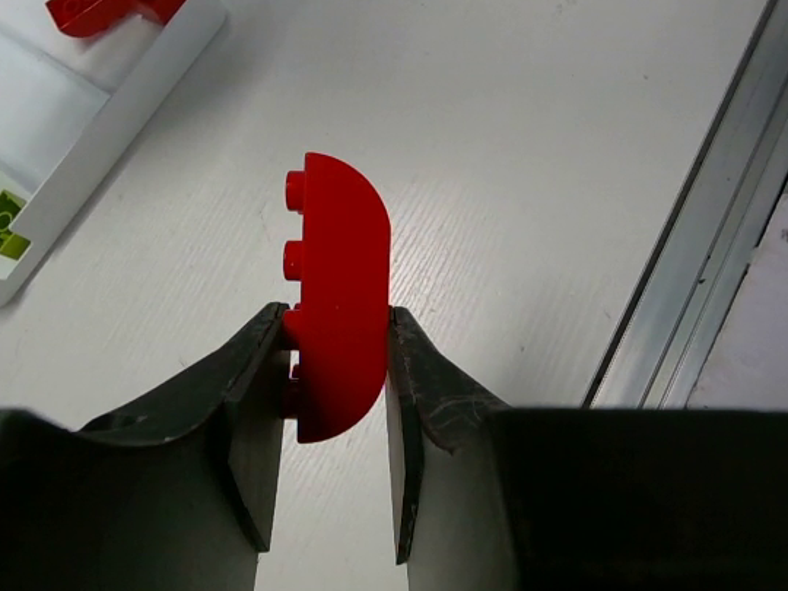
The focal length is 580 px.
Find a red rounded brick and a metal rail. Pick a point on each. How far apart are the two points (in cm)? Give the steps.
Red rounded brick: at (337, 294), depth ≈ 12.6 cm
Metal rail: at (720, 235), depth ≈ 29.0 cm
Offset in the image plane ≈ 19.1 cm
Depth offset = 29.0 - 12.6 = 16.4 cm
Straight-line distance = √(offset in the image plane² + depth offset²) = √(19.1² + 16.4²) = 25.2 cm
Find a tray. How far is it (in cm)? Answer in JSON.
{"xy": [121, 118], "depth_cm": 37.0}
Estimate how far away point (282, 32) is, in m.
0.387
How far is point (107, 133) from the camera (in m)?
0.366
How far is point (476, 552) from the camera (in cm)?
4.6
